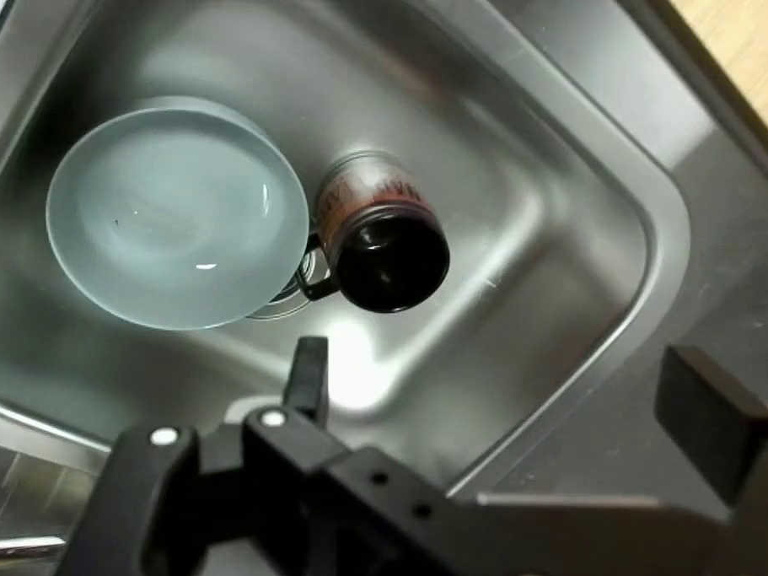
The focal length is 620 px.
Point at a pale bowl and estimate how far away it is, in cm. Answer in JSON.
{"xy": [174, 220], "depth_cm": 50.5}
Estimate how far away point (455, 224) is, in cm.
56.5
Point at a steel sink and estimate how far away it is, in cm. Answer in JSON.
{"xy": [572, 244], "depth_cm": 53.0}
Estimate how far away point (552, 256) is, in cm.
55.5
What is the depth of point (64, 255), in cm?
45.8
